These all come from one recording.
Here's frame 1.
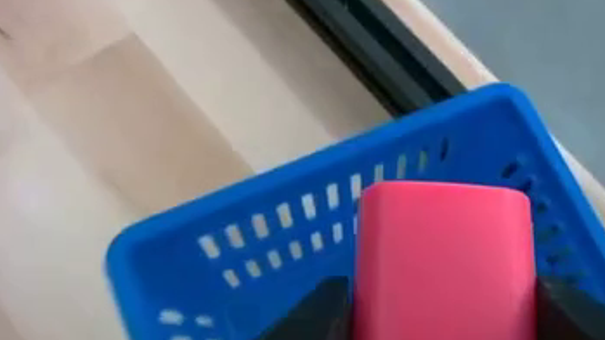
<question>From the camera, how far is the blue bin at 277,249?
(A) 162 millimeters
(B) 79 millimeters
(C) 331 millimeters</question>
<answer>A</answer>
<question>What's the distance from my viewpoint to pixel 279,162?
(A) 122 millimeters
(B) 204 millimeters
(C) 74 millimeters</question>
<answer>B</answer>
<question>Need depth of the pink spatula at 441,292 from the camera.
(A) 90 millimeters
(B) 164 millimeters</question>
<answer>A</answer>
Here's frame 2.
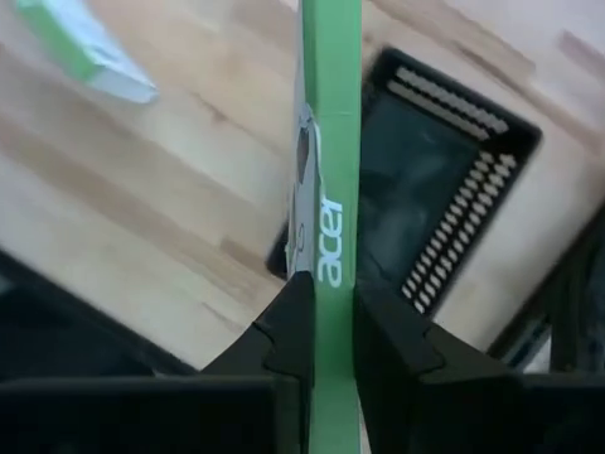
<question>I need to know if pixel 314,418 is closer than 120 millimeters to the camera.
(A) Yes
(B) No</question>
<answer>A</answer>
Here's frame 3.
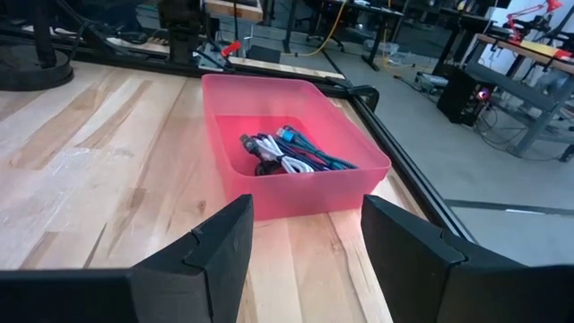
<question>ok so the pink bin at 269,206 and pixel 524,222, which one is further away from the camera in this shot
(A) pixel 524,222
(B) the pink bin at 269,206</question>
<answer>A</answer>
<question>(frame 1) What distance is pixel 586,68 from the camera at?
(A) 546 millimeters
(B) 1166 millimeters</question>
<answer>B</answer>
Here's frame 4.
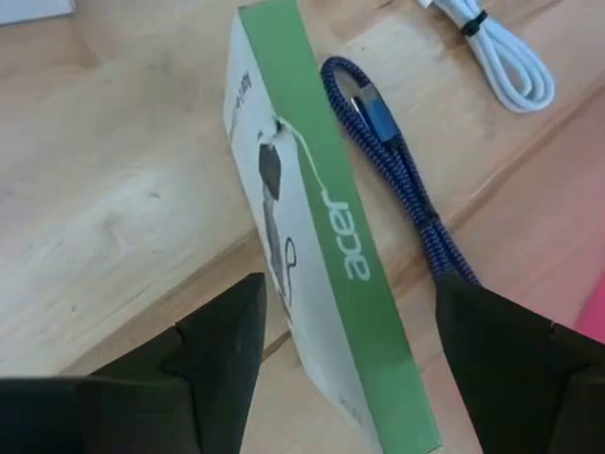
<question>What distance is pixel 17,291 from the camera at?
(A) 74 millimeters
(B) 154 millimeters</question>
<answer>B</answer>
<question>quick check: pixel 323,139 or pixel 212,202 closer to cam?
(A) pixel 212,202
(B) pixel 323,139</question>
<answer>B</answer>
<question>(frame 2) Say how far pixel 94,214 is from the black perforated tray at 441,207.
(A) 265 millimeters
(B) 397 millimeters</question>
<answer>A</answer>
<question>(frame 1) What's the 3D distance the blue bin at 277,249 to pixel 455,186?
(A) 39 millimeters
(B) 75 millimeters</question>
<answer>B</answer>
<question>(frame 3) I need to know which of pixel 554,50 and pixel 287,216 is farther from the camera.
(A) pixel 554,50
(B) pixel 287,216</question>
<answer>A</answer>
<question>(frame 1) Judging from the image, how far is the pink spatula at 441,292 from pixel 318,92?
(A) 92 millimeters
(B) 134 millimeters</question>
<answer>B</answer>
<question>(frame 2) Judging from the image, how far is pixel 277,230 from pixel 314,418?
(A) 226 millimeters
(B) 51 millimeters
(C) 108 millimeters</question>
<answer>A</answer>
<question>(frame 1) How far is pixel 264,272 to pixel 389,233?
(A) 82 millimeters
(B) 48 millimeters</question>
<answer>A</answer>
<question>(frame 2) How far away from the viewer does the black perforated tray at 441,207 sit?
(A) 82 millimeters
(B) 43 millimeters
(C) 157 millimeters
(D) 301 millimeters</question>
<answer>D</answer>
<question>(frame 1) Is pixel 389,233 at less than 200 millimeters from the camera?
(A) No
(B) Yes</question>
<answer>B</answer>
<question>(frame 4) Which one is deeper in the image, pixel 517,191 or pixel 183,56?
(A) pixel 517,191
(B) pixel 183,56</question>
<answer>A</answer>
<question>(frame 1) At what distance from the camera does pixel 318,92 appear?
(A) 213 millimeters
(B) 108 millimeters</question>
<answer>A</answer>
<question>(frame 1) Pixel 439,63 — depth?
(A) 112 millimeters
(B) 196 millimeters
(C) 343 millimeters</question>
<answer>B</answer>
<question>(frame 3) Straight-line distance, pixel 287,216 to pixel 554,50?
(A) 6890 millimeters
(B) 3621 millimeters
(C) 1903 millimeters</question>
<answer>B</answer>
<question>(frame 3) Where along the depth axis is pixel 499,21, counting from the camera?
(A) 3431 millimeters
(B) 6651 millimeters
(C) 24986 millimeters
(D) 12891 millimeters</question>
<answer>A</answer>
